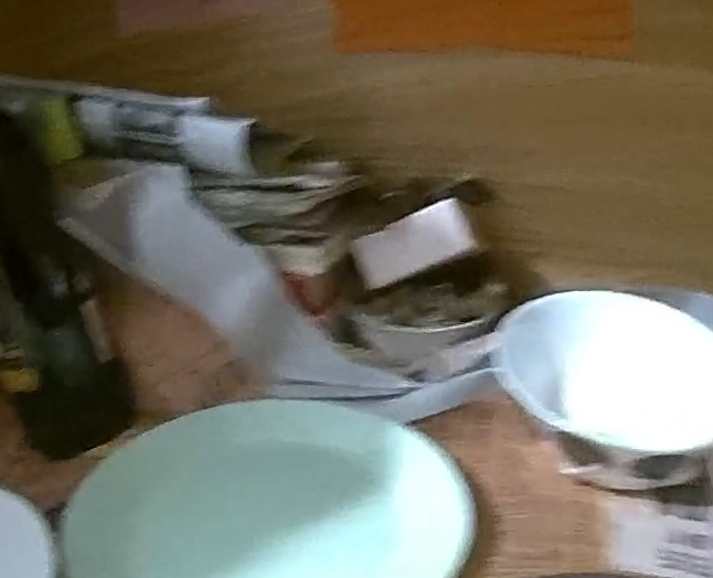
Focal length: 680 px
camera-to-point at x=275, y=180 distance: 42cm
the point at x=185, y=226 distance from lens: 40cm
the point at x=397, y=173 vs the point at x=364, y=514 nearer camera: the point at x=364, y=514
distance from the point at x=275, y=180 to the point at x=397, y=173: 12cm
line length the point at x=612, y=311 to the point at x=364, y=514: 21cm
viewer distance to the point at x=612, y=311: 41cm
